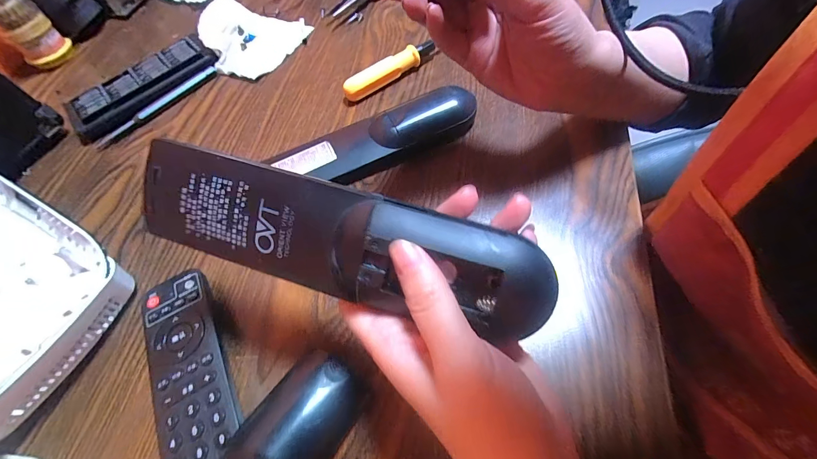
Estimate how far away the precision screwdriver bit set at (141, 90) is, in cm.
37.1
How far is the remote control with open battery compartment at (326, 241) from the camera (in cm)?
16.1
